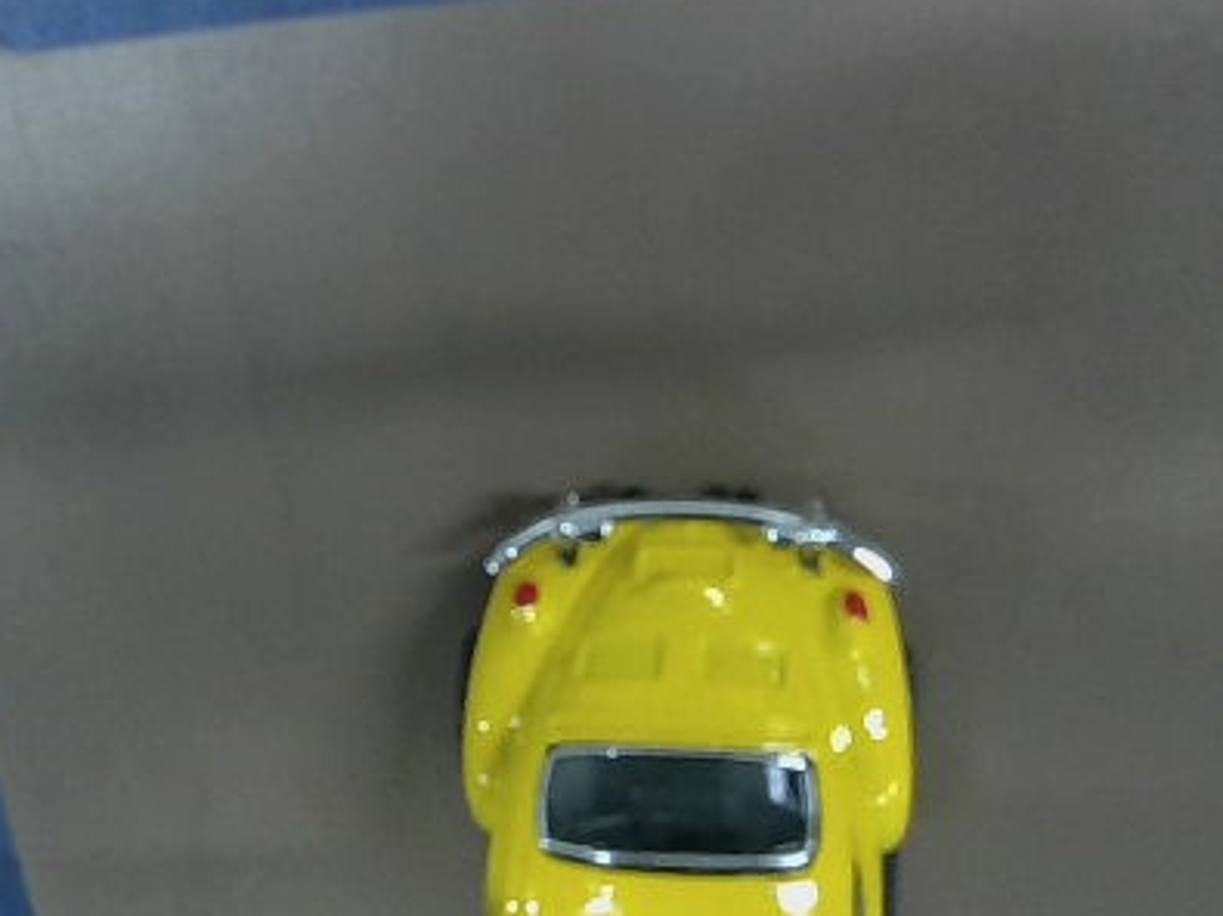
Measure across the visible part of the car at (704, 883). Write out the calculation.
Real size ≈ 3.9 cm
Opposite edges: (487, 883), (887, 883)
Size in pixels = 887 - 487 = 400 px
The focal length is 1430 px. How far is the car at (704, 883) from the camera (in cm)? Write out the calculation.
Depth = focal length · real size / size in pixels = 1430 · 3.9 / 400 = 13.9 cm
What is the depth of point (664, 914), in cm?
13.1
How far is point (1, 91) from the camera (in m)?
0.150
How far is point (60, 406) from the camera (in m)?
0.162
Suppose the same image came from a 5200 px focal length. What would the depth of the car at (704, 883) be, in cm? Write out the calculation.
Depth = focal length · real size / size in pixels = 5200 · 3.9 / 400 = 50.7 cm
